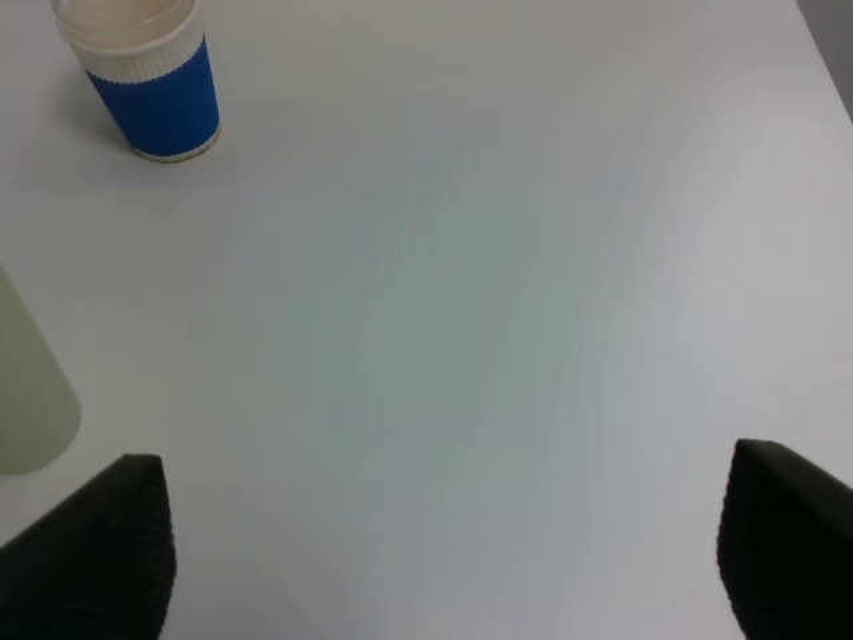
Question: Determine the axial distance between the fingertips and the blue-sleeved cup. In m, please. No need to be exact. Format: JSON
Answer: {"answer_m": 0.33}

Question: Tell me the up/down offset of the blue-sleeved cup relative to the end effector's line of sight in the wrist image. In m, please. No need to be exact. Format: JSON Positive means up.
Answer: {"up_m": 0.05}

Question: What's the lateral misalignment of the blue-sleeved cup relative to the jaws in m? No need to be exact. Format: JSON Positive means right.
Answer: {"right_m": -0.15}

